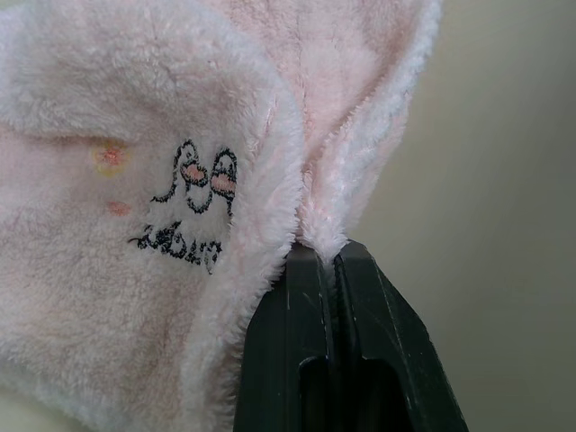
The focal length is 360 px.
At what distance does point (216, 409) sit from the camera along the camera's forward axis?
6.6cm

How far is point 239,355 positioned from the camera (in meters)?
0.065

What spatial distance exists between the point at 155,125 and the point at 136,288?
4.8 centimetres

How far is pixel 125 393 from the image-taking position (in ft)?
0.289

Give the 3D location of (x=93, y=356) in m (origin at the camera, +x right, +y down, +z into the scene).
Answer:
(-0.051, 0.037, 0.092)

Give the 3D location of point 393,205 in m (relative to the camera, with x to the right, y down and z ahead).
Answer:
(0.027, -0.003, 0.091)

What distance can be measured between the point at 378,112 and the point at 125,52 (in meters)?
0.066

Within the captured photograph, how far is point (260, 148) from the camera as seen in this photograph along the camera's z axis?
0.268 feet

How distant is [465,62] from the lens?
110 millimetres

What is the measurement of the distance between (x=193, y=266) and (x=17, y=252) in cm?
5.9

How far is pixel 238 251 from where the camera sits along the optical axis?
0.072 metres

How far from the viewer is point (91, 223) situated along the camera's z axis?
11.1cm

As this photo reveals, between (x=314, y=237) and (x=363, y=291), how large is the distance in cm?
1.7

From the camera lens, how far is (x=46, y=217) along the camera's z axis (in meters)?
0.112

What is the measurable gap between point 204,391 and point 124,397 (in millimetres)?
35

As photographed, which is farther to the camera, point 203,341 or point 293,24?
point 293,24

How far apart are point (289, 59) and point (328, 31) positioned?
18mm

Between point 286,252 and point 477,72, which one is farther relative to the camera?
point 477,72

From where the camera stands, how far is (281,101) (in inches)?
3.27

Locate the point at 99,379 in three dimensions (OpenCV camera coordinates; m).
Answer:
(-0.048, 0.042, 0.090)

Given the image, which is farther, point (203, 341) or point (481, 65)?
point (481, 65)
